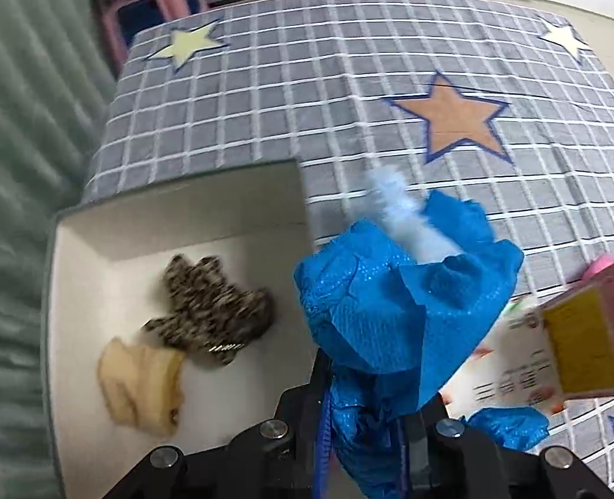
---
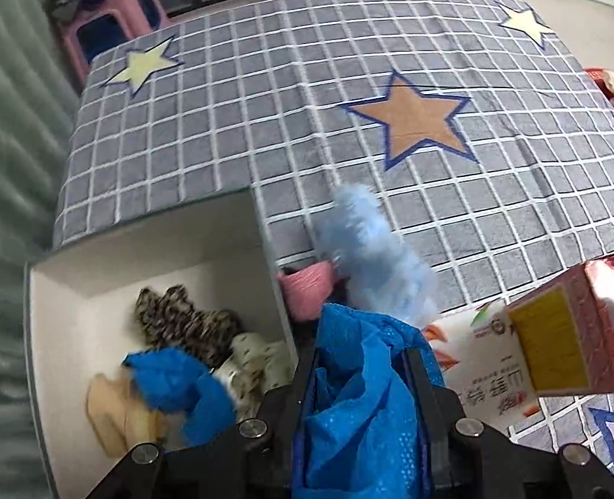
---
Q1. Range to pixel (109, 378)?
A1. Approximately 28cm.

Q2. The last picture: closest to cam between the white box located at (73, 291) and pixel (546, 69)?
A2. The white box located at (73, 291).

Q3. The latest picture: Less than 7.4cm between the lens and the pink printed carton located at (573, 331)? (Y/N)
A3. N.

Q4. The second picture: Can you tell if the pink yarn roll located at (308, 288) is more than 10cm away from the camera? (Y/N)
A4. Y.

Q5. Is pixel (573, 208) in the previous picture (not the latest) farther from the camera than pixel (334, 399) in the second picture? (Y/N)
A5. Y.

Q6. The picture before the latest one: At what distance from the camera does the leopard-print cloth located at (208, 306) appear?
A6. Approximately 27cm.

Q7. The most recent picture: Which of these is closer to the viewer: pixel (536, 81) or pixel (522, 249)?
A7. Pixel (522, 249).

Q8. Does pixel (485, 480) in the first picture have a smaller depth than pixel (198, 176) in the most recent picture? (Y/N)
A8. Y.

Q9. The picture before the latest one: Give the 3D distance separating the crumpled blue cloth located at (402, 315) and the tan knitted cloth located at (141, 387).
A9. Approximately 23cm.

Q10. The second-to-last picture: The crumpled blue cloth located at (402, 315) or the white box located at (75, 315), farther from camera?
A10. The white box.

